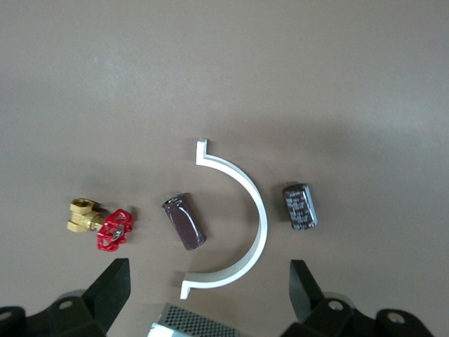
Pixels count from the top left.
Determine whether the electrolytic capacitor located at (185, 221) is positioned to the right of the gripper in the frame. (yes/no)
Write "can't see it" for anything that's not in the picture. No.
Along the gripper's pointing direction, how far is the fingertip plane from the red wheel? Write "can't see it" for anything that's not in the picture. 132 mm from the fingertips.
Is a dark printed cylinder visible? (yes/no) Yes.
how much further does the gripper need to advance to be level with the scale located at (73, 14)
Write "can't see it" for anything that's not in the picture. can't see it
